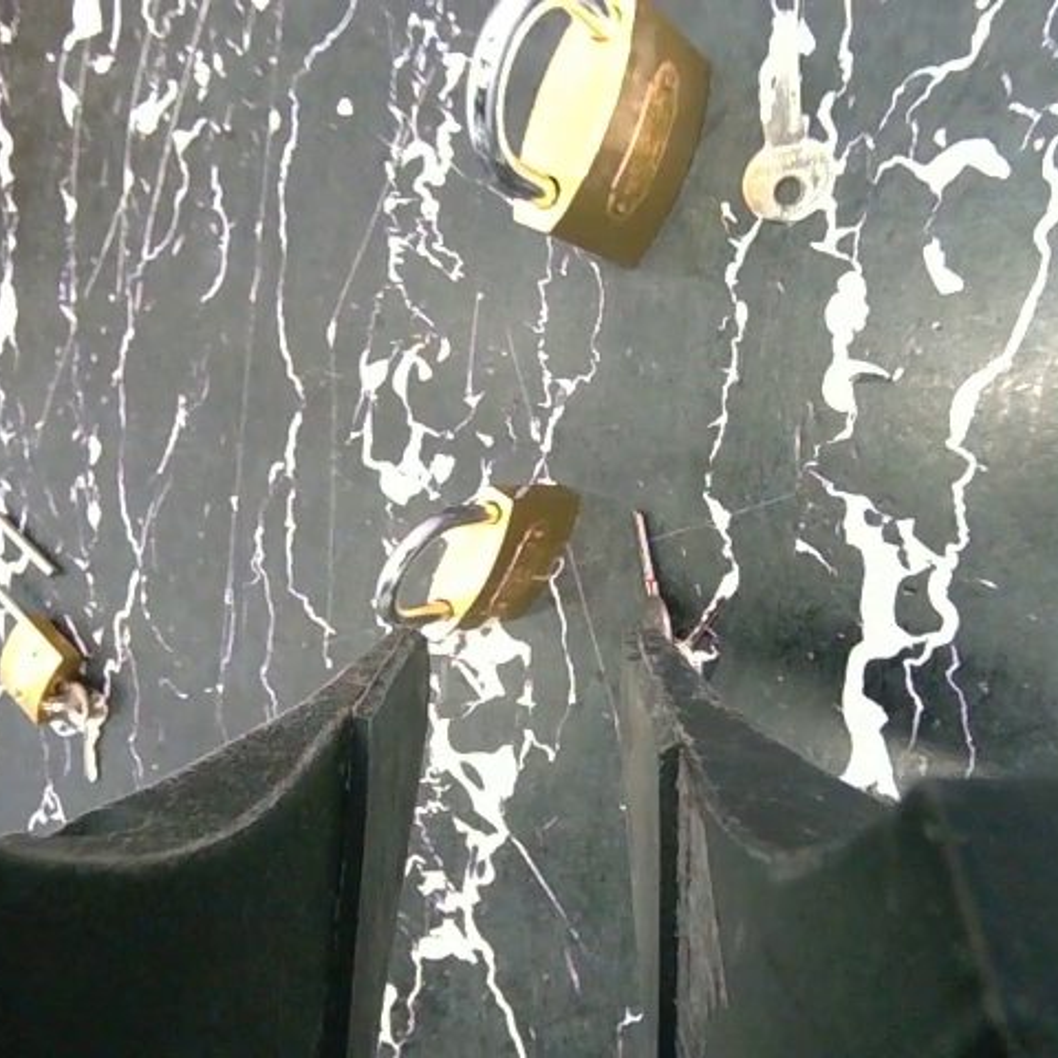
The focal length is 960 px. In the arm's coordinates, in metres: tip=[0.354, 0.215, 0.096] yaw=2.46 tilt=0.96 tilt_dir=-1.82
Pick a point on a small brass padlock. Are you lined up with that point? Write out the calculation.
Small brass padlock: at (38, 666)
Where the gripper would land, going straight down: (709, 606)
Gap right in the picture ≈ -0.240 m
Gap up in the picture ≈ -0.031 m
Picture right, in the arm's axes = (cos(yaw), sin(yaw)) = (cos(2.46), sin(2.46)) = (-0.777, 0.630)
Picture up, in the arm's axes = (-sin(yaw), cos(yaw)) = (-0.630, -0.777)
Move = gap right * picture right + gap up * picture up = -0.240 * (-0.777, 0.630) + (-0.031) * (-0.630, -0.777) = (0.206, -0.127) m
Goal = tip + move = (0.354, 0.215) + (0.206, -0.127) = (0.560, 0.088) m
Distance to move = sqrt(0.206^2 + (-0.127)^2) = 0.242 m
Lined up (within 0.02 m)? 0.242 >= 0.02, so no
